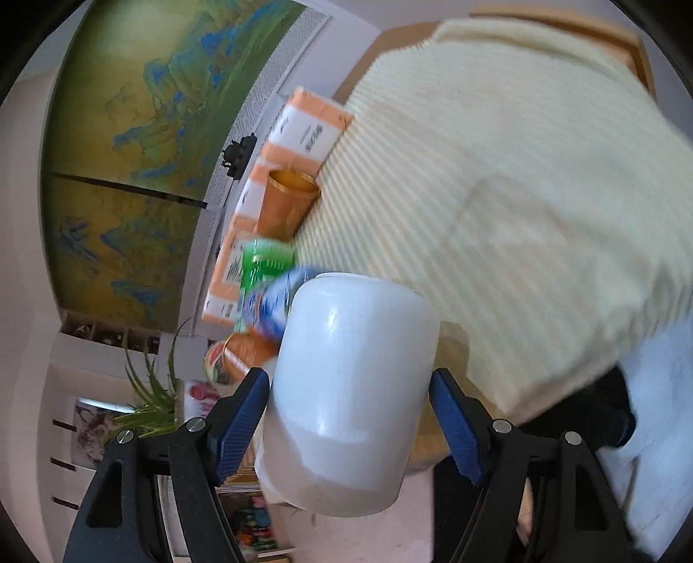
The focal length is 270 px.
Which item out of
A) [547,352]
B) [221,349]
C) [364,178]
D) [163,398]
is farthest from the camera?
[163,398]

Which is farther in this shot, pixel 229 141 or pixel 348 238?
pixel 229 141

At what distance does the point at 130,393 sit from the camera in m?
1.751

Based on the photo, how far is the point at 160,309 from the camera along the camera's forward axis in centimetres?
203.9

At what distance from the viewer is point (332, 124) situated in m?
0.293

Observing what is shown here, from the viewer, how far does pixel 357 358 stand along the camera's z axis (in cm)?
9.5

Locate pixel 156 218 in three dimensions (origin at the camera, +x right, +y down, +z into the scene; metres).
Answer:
(-1.343, -0.580, 1.461)

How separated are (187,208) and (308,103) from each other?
5.518ft

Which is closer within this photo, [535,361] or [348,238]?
[535,361]

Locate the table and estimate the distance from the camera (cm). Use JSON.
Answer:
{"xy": [519, 195], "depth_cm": 11.4}

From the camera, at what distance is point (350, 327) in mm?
97

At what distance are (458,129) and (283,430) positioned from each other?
0.213 meters

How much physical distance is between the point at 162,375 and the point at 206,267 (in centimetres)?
121.0

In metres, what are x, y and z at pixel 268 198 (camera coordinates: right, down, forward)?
(-0.098, -0.126, 0.304)

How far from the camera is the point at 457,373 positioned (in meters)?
0.133

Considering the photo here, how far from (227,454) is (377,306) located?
0.073 metres

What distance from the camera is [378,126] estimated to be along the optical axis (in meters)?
0.242

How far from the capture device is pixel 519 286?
113 millimetres
